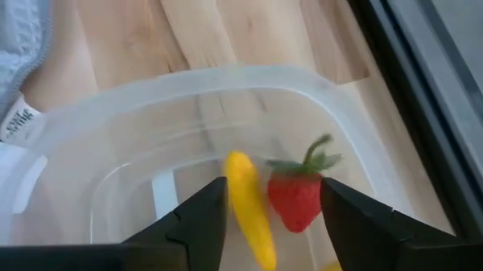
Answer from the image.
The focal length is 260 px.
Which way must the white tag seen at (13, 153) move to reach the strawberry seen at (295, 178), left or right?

Right

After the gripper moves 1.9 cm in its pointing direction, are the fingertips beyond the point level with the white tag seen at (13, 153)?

No

